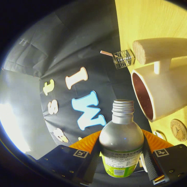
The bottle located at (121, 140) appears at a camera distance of 81 mm.
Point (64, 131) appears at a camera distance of 856 mm.
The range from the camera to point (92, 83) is 782 mm.
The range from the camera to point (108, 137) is 91 mm.
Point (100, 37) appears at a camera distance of 696 mm.
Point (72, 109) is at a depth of 835 mm.
